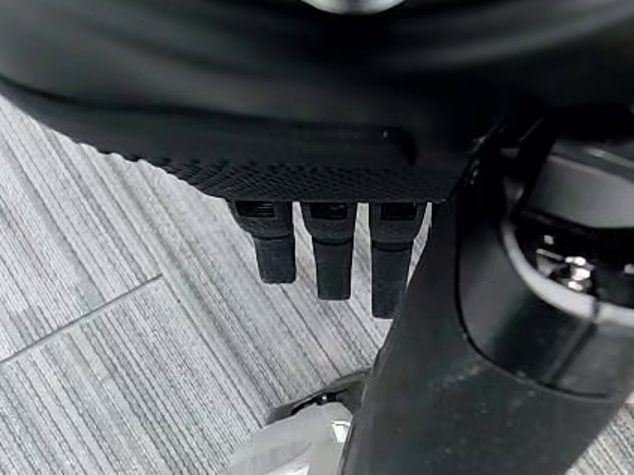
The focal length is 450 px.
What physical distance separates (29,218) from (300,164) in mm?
745

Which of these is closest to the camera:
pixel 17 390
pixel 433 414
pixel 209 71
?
pixel 209 71

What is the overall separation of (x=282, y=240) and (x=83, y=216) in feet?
2.067

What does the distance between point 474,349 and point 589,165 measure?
33 mm

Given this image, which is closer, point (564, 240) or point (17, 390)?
point (564, 240)

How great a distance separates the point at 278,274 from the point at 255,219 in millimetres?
44

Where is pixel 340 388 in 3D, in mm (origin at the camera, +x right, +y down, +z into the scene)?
(30, 190, 555)

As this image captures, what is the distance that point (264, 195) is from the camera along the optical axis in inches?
3.55

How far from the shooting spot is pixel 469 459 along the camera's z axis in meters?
0.087

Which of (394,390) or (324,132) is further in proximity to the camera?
(394,390)

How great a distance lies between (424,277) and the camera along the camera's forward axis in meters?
0.083

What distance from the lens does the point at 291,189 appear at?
0.279 ft

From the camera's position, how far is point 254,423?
0.605 m

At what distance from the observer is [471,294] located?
0.071 m

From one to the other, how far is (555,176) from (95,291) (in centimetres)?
69.7

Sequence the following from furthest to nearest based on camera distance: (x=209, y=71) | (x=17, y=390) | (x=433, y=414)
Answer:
(x=17, y=390) → (x=433, y=414) → (x=209, y=71)

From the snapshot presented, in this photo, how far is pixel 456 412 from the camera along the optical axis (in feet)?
0.268

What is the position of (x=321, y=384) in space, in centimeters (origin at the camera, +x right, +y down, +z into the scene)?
(0.6, 20.2, 61.2)

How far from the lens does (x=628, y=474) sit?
21.37 inches

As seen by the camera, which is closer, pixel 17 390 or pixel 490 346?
pixel 490 346

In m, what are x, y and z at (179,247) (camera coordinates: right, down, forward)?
(-0.192, 0.017, 0.675)

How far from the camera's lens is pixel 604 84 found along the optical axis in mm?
53

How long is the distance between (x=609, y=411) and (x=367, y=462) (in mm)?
61
